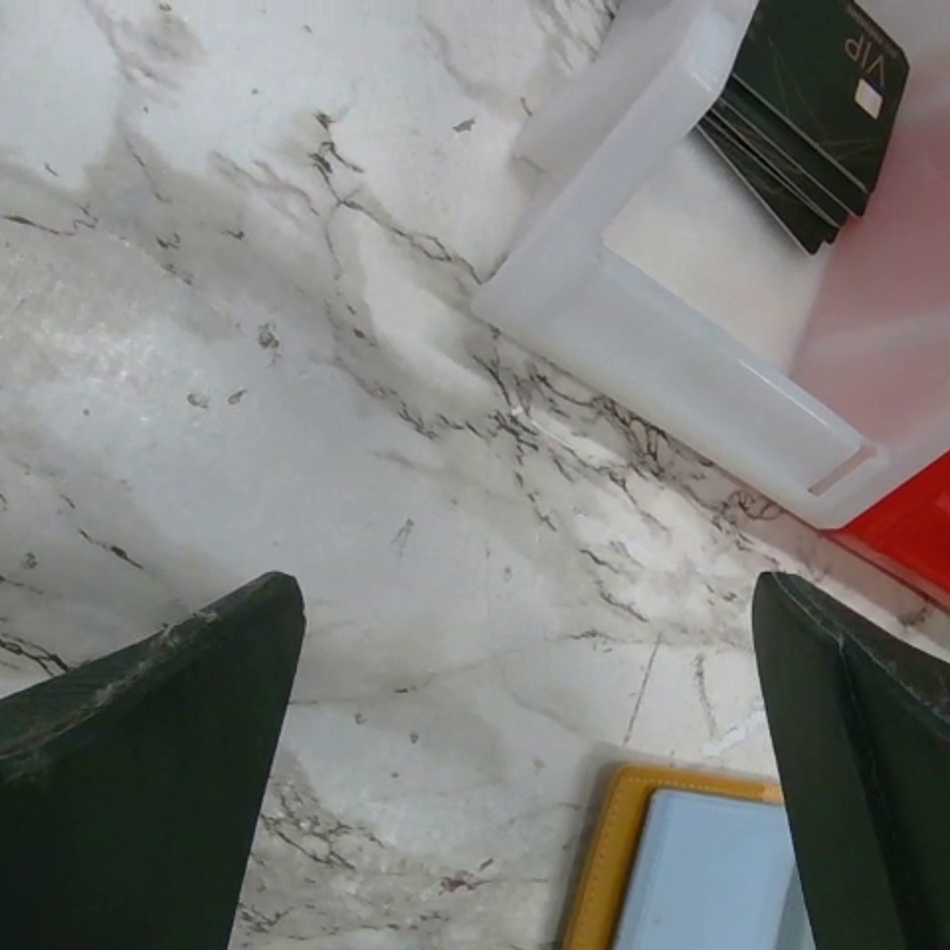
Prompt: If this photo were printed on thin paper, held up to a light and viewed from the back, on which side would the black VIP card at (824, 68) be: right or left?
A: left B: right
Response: A

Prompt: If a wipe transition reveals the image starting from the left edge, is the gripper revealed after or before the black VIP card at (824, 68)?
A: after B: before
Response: B

